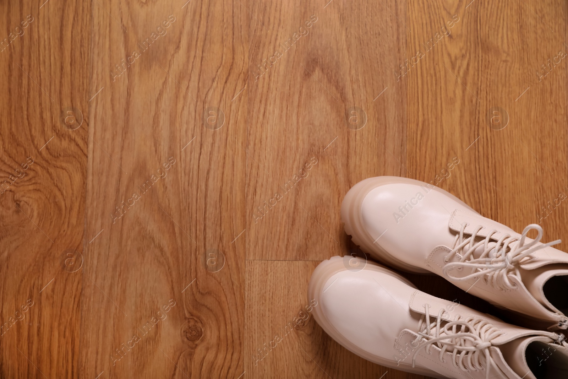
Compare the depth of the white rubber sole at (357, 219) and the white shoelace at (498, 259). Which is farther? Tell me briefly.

The white rubber sole, I'd say.

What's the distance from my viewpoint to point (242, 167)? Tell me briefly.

I'd say 56.8 cm.

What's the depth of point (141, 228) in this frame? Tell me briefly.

Roughly 56.2 cm from the viewpoint.

